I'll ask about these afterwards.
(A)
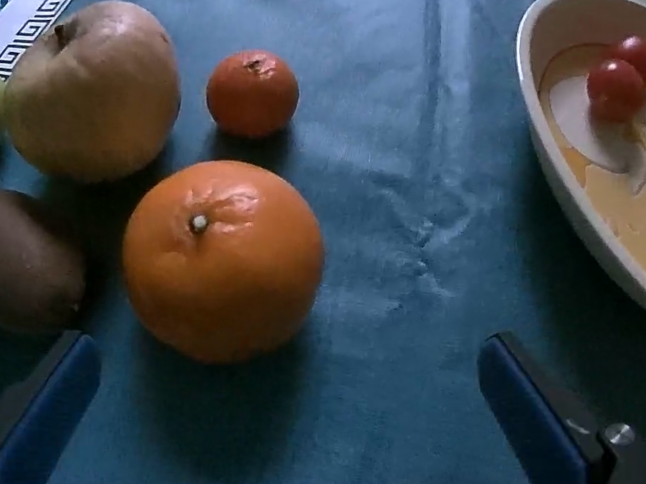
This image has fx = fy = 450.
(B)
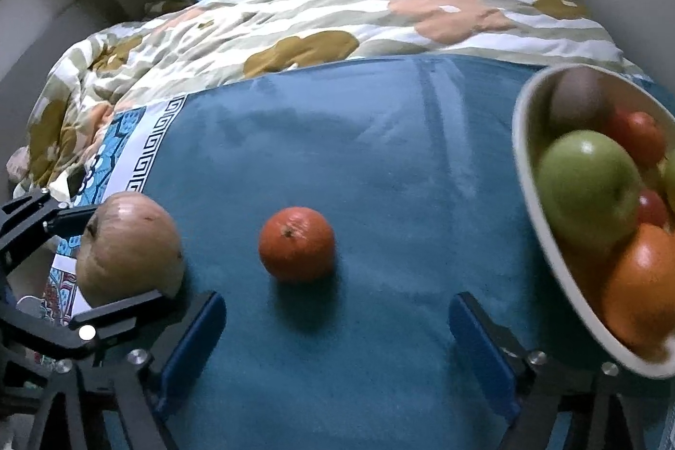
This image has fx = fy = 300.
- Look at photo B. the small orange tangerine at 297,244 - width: 3.5 centimetres
